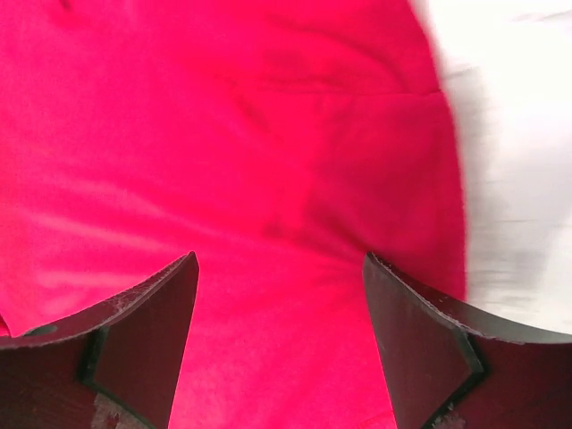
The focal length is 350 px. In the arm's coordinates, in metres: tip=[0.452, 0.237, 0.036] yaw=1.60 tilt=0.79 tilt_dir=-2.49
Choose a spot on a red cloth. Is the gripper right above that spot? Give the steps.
Red cloth: pixel (269, 138)
Where the gripper would land: (300, 250)
Offset right in the image ≈ -0.016 m
Offset up in the image ≈ 0.051 m
Image right, in the arm's axes = (cos(yaw), sin(yaw)) = (cos(1.60), sin(1.60)) = (-0.029, 1.000)
Image up, in the arm's axes = (-sin(yaw), cos(yaw)) = (-1.000, -0.029)
Move = offset right * image right + offset up * image up = -0.016 * (-0.029, 1.000) + 0.051 * (-1.000, -0.029) = (-0.051, -0.017) m
New position = tip + move = (0.452, 0.237) + (-0.051, -0.017) = (0.401, 0.220) m
Length of the move = sqrt((-0.051)^2 + (-0.017)^2) = 0.054 m
Lined up (within 0.02 m)? 0.054 >= 0.02, so no
